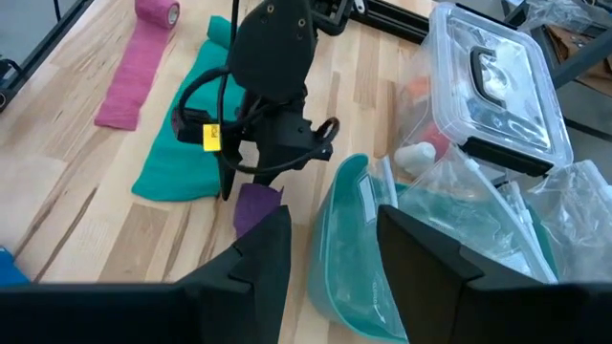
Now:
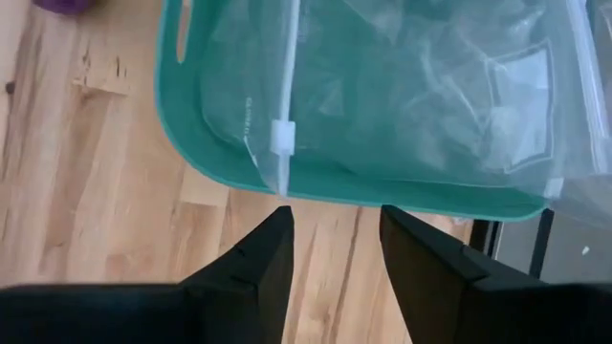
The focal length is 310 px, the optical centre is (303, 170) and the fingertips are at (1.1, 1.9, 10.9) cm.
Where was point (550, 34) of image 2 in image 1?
[520, 244]
